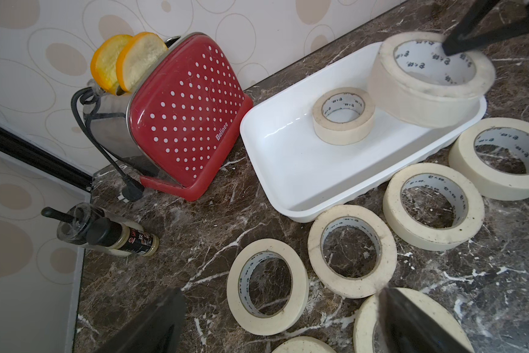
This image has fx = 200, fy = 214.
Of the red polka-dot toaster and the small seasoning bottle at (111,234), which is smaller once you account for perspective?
The small seasoning bottle
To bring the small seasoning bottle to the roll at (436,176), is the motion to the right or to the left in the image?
Right
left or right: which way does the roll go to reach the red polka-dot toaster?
Left
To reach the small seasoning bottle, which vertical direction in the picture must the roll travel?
Down
